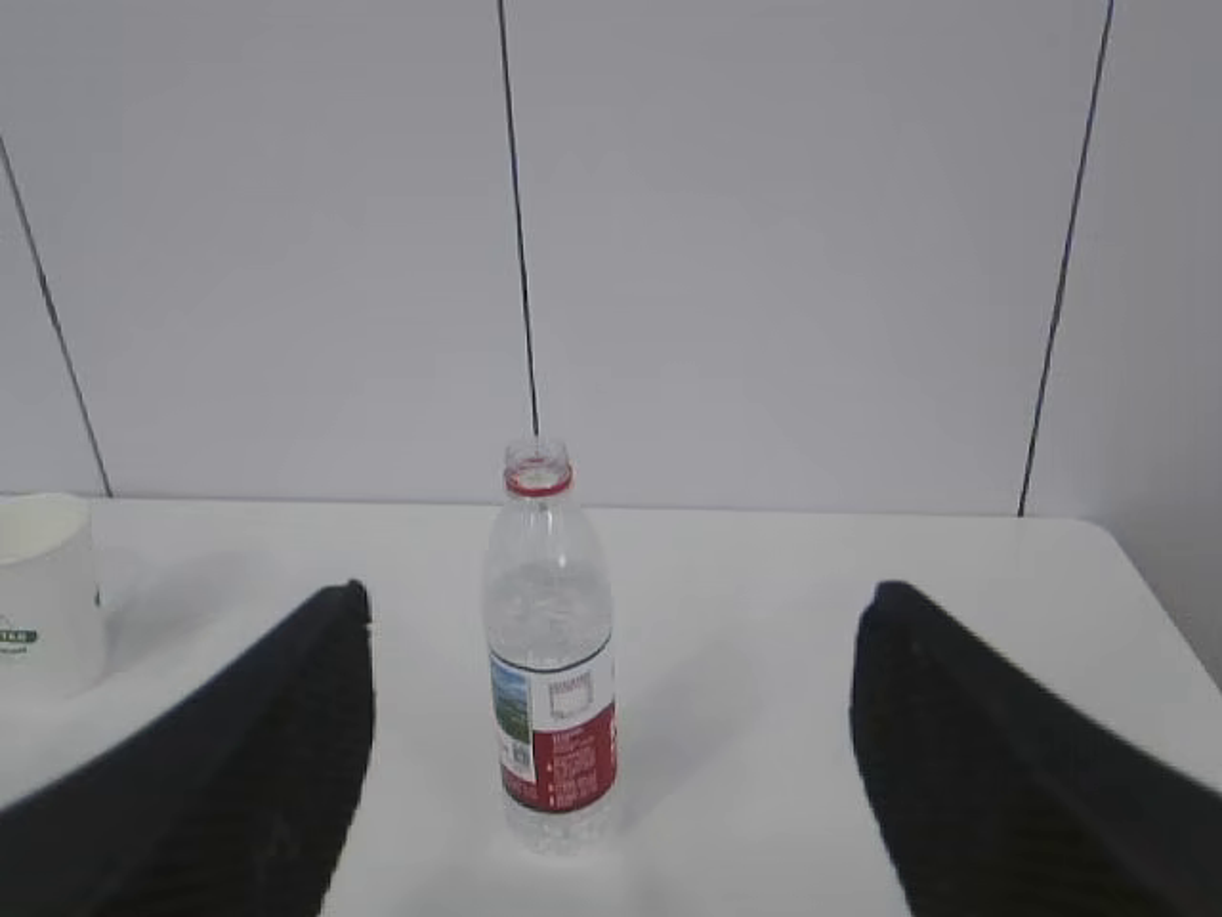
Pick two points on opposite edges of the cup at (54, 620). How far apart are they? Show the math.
Real size ≈ 13.1 cm
Edge pixels: (54, 493), (54, 696)
Size in pixels = 696 - 493 = 203 px
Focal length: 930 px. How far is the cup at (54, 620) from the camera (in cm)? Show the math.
Distance from the camera = focal length * real size / size in pixels = 930 * 13.1 / 203 = 60.0 cm
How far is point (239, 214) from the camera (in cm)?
71.9
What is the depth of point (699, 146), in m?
0.67
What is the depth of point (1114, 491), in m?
0.76
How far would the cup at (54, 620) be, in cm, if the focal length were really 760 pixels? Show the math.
Distance from the camera = focal length * real size / size in pixels = 760 * 13.1 / 203 = 49.0 cm
